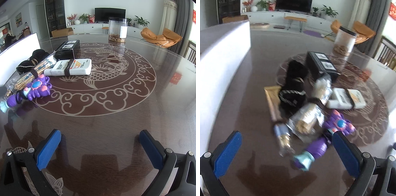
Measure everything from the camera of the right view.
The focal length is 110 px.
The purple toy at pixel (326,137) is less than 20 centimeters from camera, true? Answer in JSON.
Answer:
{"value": true}
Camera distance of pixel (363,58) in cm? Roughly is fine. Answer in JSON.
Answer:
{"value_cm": 46}
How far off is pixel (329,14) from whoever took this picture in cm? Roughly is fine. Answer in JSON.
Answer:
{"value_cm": 205}
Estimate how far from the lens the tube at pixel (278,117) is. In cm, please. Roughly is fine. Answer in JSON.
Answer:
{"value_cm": 17}
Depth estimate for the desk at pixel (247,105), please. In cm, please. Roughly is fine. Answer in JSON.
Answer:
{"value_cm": 18}
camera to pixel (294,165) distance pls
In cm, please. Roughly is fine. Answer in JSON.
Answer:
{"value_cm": 13}
